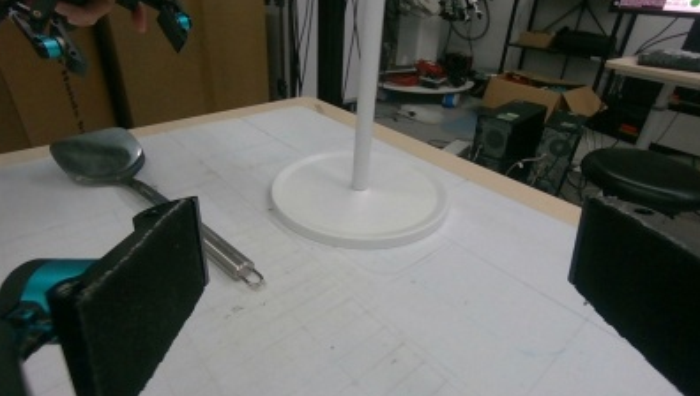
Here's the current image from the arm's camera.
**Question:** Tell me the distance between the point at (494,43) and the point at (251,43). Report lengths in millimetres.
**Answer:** I'd say 2362 millimetres.

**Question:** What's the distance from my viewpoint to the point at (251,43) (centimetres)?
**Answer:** The point at (251,43) sits about 184.5 centimetres away.

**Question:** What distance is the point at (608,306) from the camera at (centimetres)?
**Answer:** That's 8.0 centimetres.

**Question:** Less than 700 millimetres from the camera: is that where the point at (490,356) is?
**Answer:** yes

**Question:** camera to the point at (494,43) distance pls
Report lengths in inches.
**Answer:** That's 131.4 inches.

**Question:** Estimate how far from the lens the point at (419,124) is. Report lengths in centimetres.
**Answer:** The depth is 263.8 centimetres.

